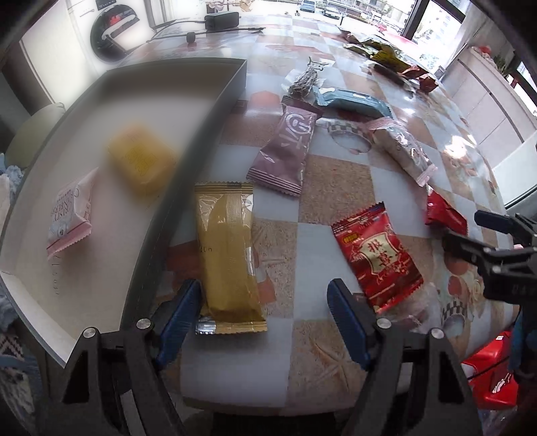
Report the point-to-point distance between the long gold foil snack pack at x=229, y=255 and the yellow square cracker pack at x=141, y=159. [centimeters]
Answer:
9.5 centimetres
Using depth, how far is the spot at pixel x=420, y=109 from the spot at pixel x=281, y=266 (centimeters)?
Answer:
33.0 centimetres
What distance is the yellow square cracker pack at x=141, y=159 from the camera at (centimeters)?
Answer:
12.4 centimetres
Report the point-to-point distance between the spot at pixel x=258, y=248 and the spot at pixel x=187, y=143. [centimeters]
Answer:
10.3 centimetres
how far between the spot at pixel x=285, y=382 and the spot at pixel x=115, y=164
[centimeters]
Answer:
20.6 centimetres
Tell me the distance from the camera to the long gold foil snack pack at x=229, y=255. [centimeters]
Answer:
11.2 centimetres
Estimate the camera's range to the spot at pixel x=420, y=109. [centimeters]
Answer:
21.2 centimetres
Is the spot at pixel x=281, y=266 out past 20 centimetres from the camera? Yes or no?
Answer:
No
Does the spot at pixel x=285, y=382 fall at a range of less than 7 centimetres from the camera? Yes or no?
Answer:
No
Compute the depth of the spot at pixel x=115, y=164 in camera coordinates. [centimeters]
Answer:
13.6 centimetres
